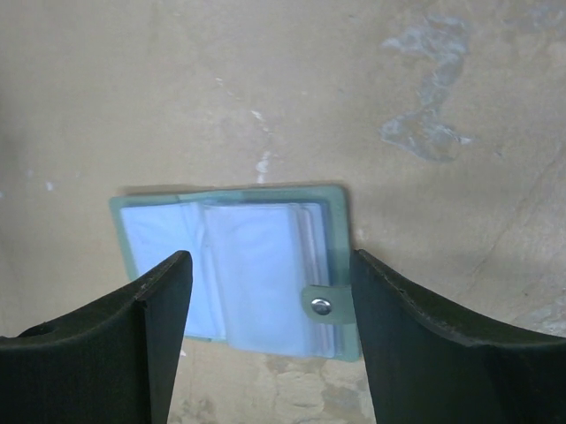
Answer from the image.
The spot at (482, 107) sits 0.158 m from the camera.
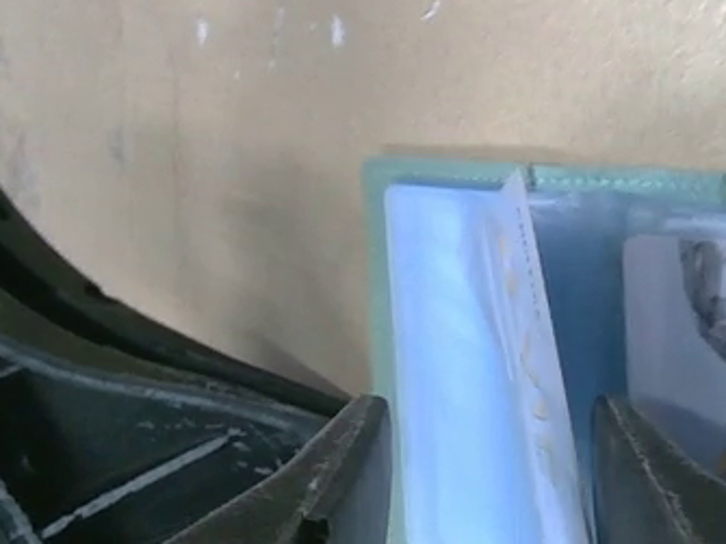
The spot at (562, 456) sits 0.163 m from the camera.
